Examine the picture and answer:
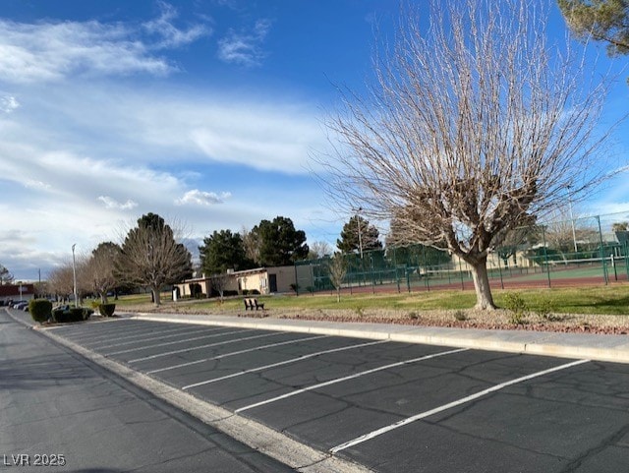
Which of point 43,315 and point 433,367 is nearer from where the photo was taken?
point 433,367

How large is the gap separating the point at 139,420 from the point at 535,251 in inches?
1227

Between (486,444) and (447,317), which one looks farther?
(447,317)

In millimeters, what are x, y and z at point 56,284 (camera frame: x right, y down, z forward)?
(-37709, 7039, 76500)

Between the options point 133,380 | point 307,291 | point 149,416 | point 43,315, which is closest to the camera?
point 149,416

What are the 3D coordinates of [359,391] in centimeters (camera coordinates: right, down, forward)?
(68, 235, 793)

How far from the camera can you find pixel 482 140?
13.9m

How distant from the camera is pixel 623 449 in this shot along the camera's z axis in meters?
4.84

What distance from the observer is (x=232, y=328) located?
20.2 metres

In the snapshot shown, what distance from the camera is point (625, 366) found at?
8.23 meters

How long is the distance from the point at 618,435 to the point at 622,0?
13.6m

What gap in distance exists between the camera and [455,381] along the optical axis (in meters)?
8.09

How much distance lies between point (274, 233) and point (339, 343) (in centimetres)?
5816

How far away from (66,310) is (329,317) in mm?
26264

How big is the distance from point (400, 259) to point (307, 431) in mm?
34209

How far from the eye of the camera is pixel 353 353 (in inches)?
456

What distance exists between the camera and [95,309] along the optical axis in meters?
48.3

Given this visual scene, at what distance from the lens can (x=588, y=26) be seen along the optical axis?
14.3 m

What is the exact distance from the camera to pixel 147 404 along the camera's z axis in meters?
8.56

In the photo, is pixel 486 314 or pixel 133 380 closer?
pixel 133 380

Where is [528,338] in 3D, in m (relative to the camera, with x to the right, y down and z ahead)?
(4.38, 2.10, 10.73)

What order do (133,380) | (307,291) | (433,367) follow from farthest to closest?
1. (307,291)
2. (133,380)
3. (433,367)

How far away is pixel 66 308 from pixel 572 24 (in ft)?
121
